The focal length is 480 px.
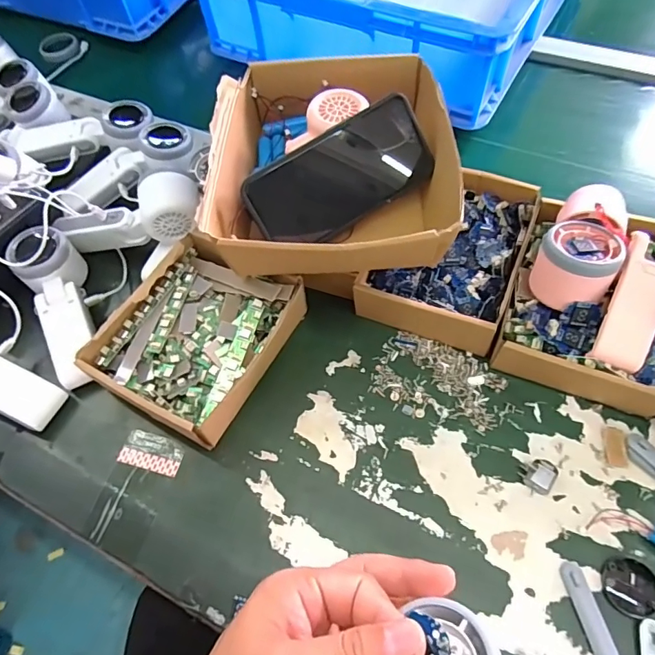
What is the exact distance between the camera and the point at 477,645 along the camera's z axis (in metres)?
0.216

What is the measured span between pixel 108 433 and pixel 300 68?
1.284ft

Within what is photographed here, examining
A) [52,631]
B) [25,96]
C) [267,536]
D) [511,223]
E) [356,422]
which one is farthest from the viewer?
[52,631]

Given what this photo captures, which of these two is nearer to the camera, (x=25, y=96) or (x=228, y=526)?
(x=228, y=526)

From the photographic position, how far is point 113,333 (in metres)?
0.423

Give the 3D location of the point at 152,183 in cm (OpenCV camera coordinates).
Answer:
(-16.7, -13.6, 45.1)

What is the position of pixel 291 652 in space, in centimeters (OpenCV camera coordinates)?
(-1.5, 13.5, 19.7)

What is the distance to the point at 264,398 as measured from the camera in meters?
0.428

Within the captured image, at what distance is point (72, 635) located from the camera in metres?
1.026

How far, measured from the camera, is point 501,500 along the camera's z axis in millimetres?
371

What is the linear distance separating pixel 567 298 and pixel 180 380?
0.327m

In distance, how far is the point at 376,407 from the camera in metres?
0.418

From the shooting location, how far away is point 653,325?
36.3 cm

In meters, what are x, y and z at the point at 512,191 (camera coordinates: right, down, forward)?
(0.180, -0.132, 0.461)

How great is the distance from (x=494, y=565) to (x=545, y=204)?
0.316m

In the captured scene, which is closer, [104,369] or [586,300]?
[586,300]

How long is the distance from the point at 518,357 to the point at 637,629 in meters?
0.208

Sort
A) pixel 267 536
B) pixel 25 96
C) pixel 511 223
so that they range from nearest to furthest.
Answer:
1. pixel 267 536
2. pixel 511 223
3. pixel 25 96

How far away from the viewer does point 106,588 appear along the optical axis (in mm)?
1079

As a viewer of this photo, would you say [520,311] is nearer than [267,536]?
No

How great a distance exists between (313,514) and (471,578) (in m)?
0.125

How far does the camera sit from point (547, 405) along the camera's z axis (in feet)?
1.337

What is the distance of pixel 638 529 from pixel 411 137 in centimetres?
36.0
